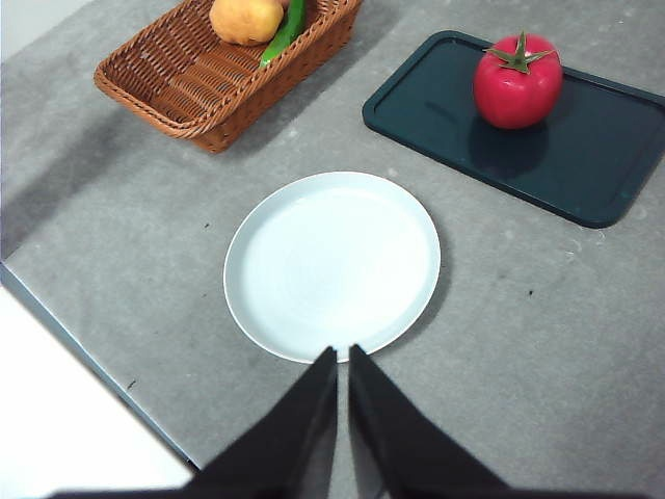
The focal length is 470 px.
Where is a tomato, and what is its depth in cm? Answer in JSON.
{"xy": [517, 81], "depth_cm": 39.7}
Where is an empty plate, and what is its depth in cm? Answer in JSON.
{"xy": [331, 265], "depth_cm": 40.7}
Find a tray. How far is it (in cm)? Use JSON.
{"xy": [613, 156], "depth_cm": 41.1}
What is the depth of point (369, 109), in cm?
49.4
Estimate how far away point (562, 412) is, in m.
0.320
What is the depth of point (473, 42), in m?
0.518
